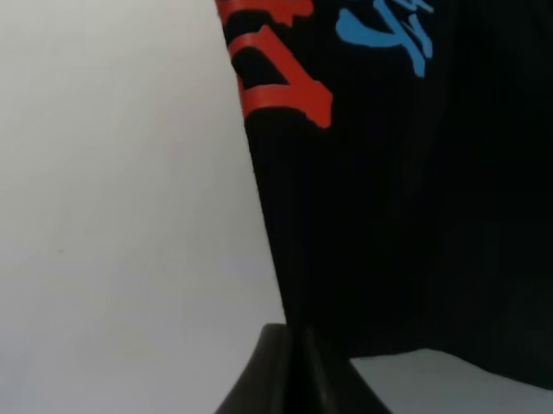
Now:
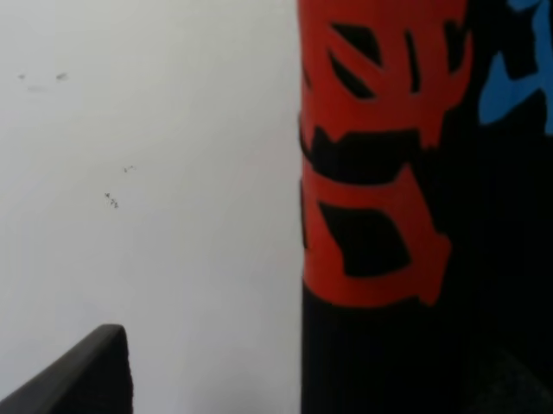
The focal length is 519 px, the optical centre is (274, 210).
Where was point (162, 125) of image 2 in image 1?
[95, 24]
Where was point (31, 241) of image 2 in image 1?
[14, 52]
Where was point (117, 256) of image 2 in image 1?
[50, 75]
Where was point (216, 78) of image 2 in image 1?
[128, 14]
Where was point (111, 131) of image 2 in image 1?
[72, 17]
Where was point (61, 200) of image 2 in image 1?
[36, 39]
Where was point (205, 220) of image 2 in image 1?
[97, 75]
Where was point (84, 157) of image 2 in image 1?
[54, 24]
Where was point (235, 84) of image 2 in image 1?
[135, 19]
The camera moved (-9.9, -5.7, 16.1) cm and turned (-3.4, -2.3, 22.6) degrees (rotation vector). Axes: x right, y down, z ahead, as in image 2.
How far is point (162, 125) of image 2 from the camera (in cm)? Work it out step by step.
Same point in image 1: (95, 24)
Lens distortion: small
Without the rotation = (95, 24) rotated by (3.4, 2.3, -22.6) degrees = (51, 73)
Shift in x = 51 - 162 = -111 px
Pixels from centre = 51 - 274 = -223 px
Depth = (focal length * move right - pixels from centre * move ahead) / shift = (519 * (-9.9) - (-223) * 16.1) / (-111) = (-5138.1 - (-3590.3)) / (-111) = -1547.8 / (-111) = 13.9 cm
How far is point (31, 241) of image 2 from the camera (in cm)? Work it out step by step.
Same point in image 1: (14, 52)
Lens distortion: small
Without the rotation = (14, 52) rotated by (3.4, 2.3, -22.6) degrees = (-10, 130)
Shift in y = 130 - 241 = -111 px
Pixels from centre = 130 - 210 = -80 px
Depth = (focal length * move down - pixels from centre * move ahead) / shift = (519 * (-5.7) - (-80) * 16.1) / (-111) = (-2958.3 - (-1288)) / (-111) = -1670.3 / (-111) = 15.0 cm
